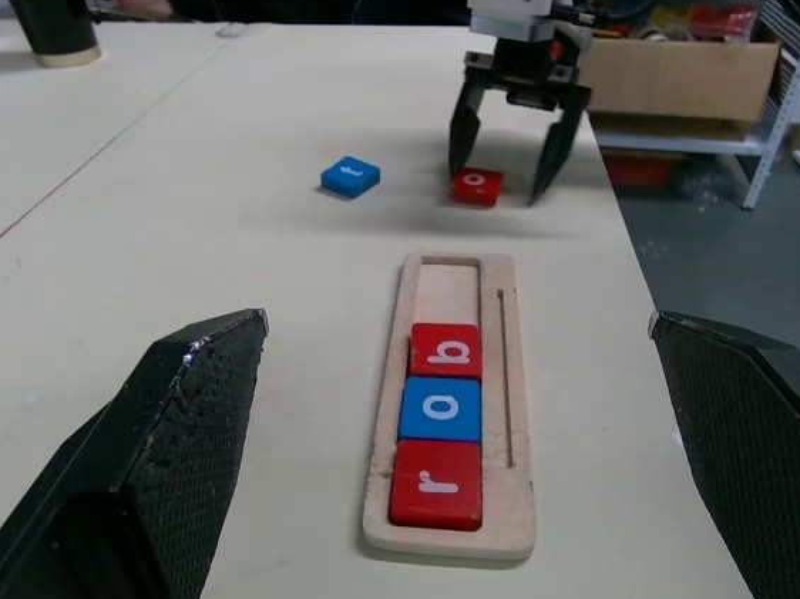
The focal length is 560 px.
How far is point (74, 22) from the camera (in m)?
0.574
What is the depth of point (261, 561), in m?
0.186
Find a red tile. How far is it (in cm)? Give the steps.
Location: (434, 494)
Edges: (394, 483), (481, 486)
Apparent span = √((481 - 394)² + (486 - 483)²) = 87 px
True span ≈ 3.1 cm
Depth = focal length × true span / apparent span = 560 × 3.1 / 87 = 20.0 cm
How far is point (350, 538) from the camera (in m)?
0.193
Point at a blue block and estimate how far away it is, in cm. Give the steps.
Location: (441, 407)
Edges: (402, 407), (481, 410)
Apparent span = √((481 - 402)² + (410 - 407)²) = 79 px
True span ≈ 3.1 cm
Depth = focal length × true span / apparent span = 560 × 3.1 / 79 = 22.0 cm
